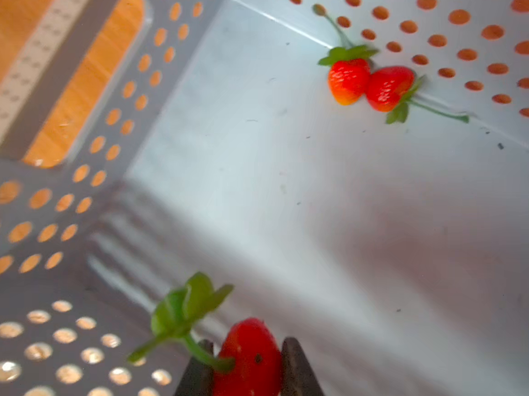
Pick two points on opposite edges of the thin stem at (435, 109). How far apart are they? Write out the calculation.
Actual size ≈ 3.4 cm
Edges: (410, 103), (469, 119)
Size in pixels = √((469 - 410)² + (119 - 103)²) = 61 px
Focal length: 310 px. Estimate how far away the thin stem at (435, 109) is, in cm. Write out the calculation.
Distance = focal length · actual size / size in pixels = 310 · 3.4 / 61 = 17.3 cm
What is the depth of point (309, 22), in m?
0.18
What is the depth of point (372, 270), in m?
0.17
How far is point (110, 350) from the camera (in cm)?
14.2
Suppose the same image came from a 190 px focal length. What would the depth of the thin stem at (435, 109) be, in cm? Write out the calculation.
Distance = focal length · actual size / size in pixels = 190 · 3.4 / 61 = 10.6 cm
